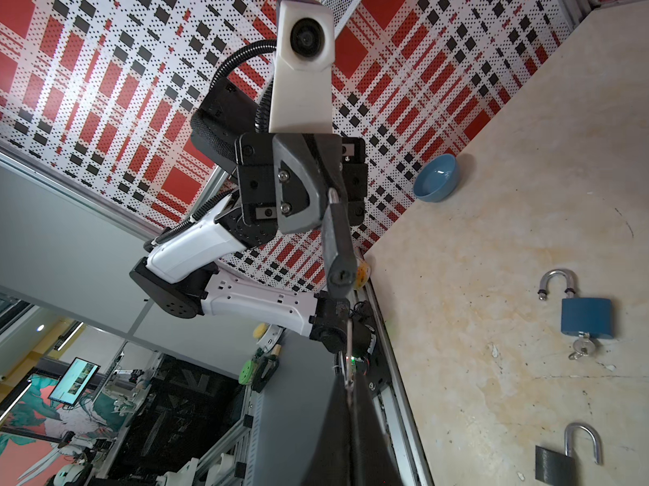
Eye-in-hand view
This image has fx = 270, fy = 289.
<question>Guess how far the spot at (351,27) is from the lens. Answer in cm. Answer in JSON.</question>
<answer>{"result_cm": 56.7}</answer>
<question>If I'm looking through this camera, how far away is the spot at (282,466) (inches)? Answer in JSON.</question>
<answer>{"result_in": 23.6}</answer>
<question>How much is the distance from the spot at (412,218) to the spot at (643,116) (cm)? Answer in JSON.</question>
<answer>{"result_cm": 41.1}</answer>
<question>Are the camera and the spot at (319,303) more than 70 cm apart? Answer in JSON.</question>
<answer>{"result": false}</answer>
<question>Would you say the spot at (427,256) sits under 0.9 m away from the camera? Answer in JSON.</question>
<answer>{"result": true}</answer>
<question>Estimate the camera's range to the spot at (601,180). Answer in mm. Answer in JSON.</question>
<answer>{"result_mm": 349}</answer>
